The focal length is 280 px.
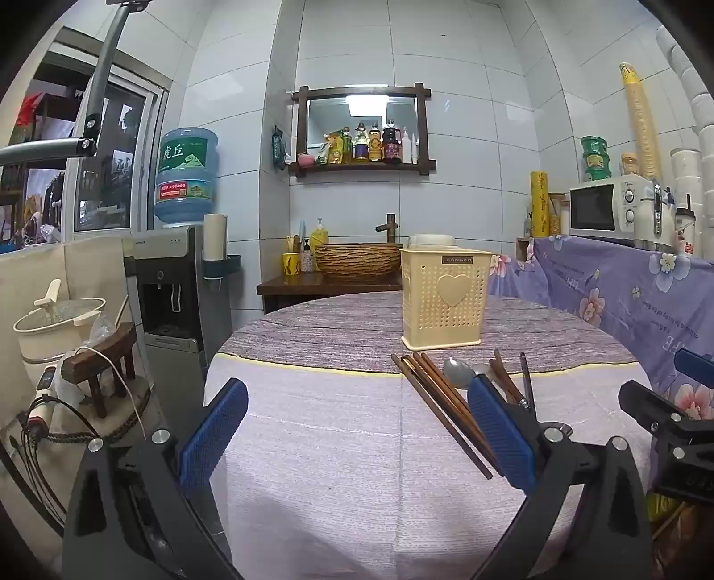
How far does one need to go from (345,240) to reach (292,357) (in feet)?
3.681

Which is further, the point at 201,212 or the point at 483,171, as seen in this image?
the point at 483,171

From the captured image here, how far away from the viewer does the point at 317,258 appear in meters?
1.128

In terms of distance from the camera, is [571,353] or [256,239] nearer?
[571,353]

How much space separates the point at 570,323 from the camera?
48.4cm

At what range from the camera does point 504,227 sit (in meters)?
1.371

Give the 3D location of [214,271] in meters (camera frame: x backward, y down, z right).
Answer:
(-0.888, -0.100, -0.517)

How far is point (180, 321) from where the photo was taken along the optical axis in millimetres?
891

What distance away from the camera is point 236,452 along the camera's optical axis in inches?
7.91

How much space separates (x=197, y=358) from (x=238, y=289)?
36.4 centimetres

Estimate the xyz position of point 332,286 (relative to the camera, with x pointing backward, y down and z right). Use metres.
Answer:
(-1.028, -0.049, -0.095)

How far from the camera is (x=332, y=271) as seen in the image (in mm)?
1094

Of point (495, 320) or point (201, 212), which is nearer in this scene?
point (495, 320)

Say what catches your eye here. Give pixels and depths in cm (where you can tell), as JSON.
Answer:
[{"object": "water dispenser", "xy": [178, 285]}, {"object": "chopsticks", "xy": [440, 401], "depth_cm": 27.9}, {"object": "spoon", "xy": [457, 372], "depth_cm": 31.7}, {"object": "pot", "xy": [53, 325]}, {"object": "basket sink", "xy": [357, 261], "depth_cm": 103.8}]

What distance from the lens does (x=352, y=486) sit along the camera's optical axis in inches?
6.87

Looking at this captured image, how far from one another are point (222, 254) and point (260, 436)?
0.831 m

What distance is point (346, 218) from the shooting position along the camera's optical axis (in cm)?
142.4

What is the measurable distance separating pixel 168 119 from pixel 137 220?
0.543 meters
